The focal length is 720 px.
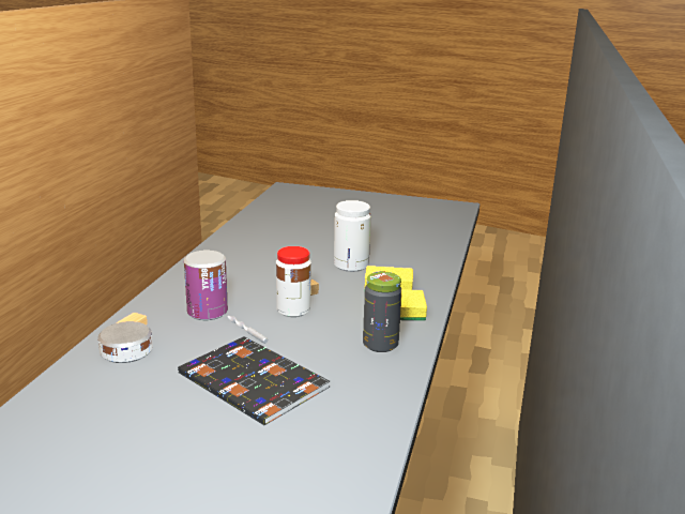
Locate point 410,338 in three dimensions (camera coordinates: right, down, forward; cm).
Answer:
(11.9, 14.3, 126.1)

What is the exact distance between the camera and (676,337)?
343 millimetres

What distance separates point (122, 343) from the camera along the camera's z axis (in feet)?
3.78

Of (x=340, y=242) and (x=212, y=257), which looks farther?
(x=340, y=242)

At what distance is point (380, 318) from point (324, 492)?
0.35 metres

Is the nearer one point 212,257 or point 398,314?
point 398,314

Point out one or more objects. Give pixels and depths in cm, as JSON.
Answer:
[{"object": "jar", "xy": [293, 281], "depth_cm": 128.9}, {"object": "can", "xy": [206, 285], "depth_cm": 127.3}]

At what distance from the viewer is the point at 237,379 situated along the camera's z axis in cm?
110.8

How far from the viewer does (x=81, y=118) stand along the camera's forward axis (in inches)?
61.79

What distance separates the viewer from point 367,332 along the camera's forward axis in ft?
3.96

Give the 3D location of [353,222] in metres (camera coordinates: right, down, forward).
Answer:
(0.023, -0.071, 1.470)

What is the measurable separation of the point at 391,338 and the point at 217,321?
32.1 centimetres

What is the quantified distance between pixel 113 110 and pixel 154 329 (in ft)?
2.16

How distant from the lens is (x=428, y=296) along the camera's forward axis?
4.663 ft

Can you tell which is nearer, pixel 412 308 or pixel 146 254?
pixel 412 308

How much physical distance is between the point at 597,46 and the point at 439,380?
1.57 metres

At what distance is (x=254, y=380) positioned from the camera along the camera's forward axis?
1107 mm

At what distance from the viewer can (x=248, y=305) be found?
1363mm
